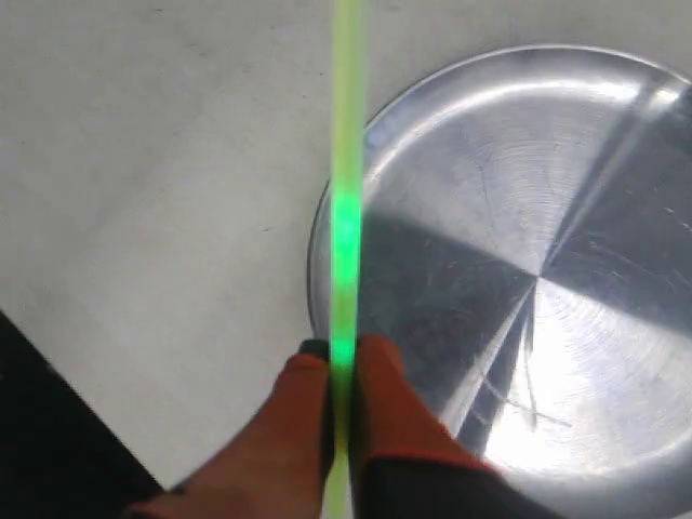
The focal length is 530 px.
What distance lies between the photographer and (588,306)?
0.292m

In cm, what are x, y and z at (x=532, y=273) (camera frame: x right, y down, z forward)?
(10.5, 2.1, 30.0)

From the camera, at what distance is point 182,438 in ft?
1.090

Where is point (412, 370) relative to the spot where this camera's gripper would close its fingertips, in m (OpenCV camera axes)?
(0.039, 0.045, 0.187)

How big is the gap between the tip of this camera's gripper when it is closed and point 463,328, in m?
0.198

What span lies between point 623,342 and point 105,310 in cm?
31.5

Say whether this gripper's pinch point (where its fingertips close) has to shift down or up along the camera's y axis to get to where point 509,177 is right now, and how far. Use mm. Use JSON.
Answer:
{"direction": "up", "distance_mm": 66}

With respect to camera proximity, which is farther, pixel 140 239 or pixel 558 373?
pixel 140 239

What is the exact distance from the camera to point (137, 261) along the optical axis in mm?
357

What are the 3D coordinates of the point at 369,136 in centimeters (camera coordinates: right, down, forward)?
(1.4, -5.8, 31.1)

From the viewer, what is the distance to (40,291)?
37.0cm

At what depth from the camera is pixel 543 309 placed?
0.297 metres

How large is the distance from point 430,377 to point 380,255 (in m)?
0.076

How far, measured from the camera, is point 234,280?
34.0cm

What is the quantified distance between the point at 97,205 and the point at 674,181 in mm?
356

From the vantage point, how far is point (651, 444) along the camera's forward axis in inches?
10.91

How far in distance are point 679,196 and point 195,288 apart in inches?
11.29

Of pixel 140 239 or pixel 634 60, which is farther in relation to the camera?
pixel 140 239

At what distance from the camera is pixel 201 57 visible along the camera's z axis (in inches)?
14.51

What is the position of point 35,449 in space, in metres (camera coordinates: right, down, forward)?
(-0.220, 0.152, 0.383)

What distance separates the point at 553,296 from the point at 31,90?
386mm

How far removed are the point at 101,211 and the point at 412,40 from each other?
0.779 ft

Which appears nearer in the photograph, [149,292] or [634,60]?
[634,60]

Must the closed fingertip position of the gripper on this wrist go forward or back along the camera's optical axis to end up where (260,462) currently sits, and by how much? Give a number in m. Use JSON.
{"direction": "back", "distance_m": 0.051}

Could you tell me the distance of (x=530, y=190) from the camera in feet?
1.003
